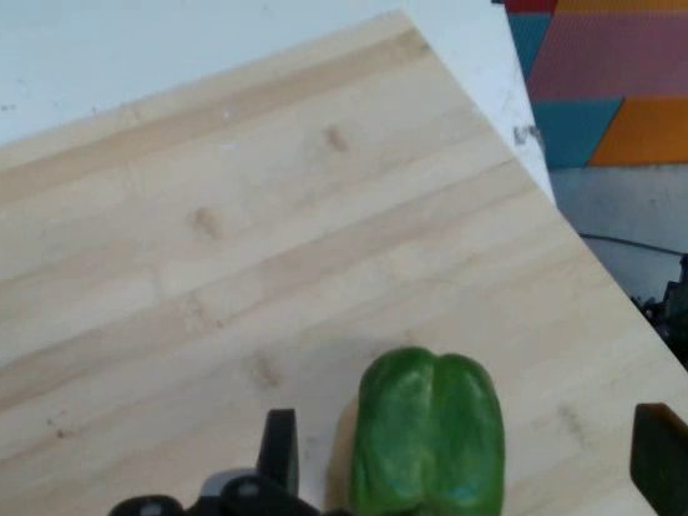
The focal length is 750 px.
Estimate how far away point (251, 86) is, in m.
0.480
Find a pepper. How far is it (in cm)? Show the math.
Position in the image: (431, 446)
Opposite edges: (352, 443), (505, 458)
Size in the image = sqrt((505 - 352)**2 + (458 - 443)**2) = 154 px
Real size ~ 6.3 cm
Depth = focal length * real size / size in the image = 750 * 6.3 / 154 = 30.7 cm
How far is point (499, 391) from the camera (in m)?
0.386
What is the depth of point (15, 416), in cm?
37.3
